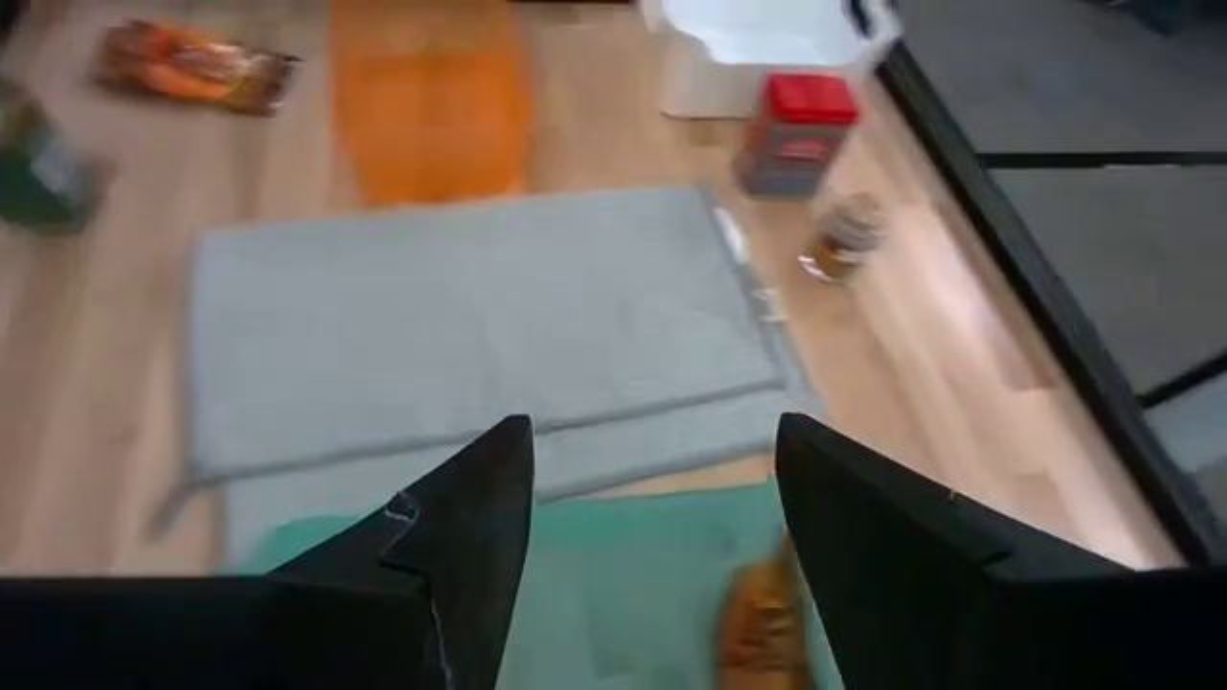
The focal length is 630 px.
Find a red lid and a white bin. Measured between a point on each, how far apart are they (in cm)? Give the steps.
Red lid: at (808, 96), depth: about 43.4 cm
White bin: at (773, 39), depth: about 60.4 cm
Difference in the image plane: about 12.4 cm
Depth difference = 60.4 - 43.4 = 17.0 cm
Total distance = sqrt(difference in the image plane^2 + depth difference^2) = sqrt(12.4^2 + 17.0^2) = 21.0 cm
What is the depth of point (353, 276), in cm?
39.6
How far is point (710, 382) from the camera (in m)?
0.392
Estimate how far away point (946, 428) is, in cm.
40.1
